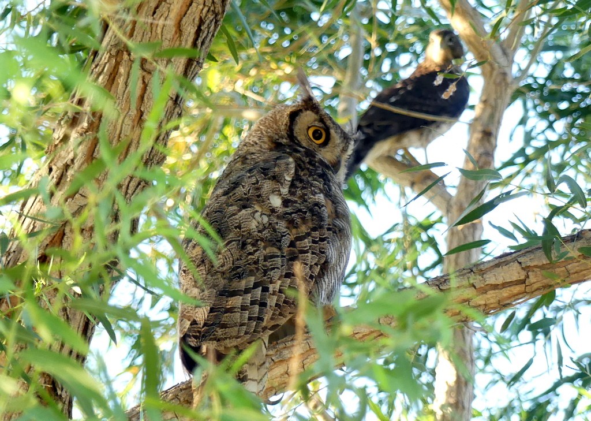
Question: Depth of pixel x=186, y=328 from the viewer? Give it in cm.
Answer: 134.1 cm

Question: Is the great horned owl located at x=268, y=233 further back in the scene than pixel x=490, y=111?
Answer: No

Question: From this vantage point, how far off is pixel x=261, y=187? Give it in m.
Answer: 1.472 m

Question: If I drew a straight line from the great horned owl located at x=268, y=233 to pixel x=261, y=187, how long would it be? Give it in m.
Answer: 0.091 m

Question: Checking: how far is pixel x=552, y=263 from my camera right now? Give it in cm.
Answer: 138.6 cm

